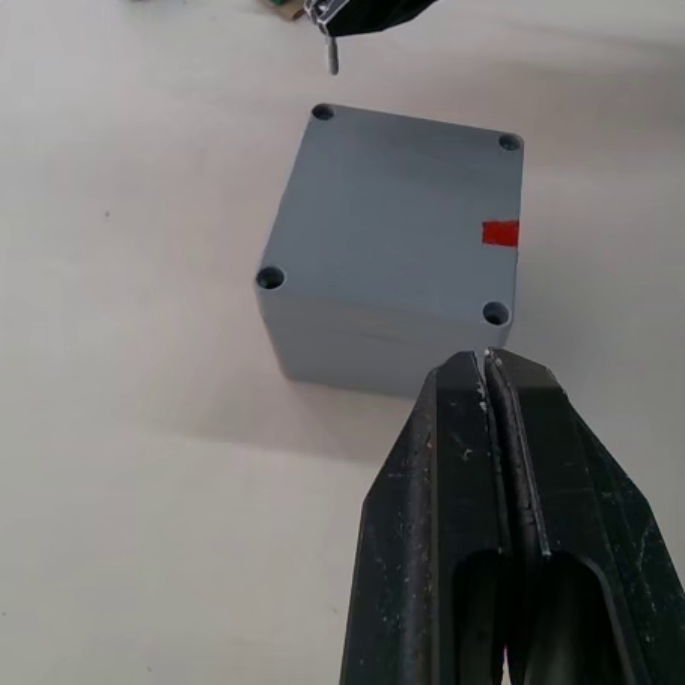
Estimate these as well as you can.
Planning a pinch grasp on the lid @ 395,211: how wide is it (centimeters)? -> Approx. 6.7cm
Depth of the lid @ 395,211 from the viewer (centimeters)? -> Approx. 16.9cm
